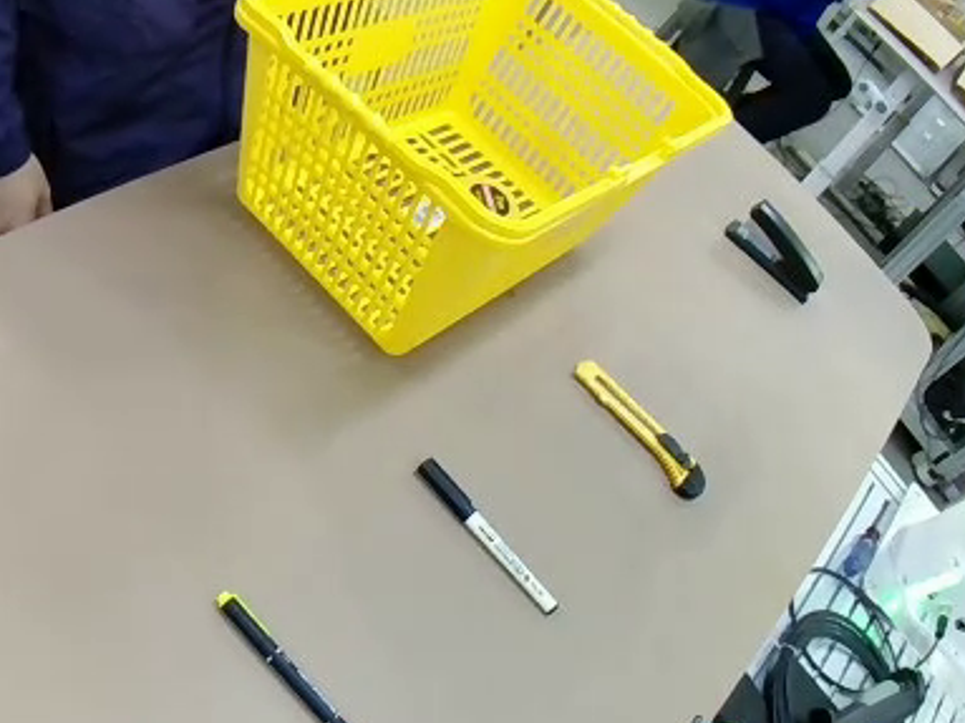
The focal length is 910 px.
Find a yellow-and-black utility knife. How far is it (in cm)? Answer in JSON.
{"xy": [643, 426], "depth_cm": 72.4}
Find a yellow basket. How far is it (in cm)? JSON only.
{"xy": [550, 84], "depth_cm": 76.0}
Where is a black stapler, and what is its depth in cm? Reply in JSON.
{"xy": [784, 248], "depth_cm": 89.5}
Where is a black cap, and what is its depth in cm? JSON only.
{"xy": [444, 487], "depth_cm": 62.8}
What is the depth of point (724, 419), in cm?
78.0
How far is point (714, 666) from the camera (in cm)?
64.8
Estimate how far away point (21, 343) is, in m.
0.57
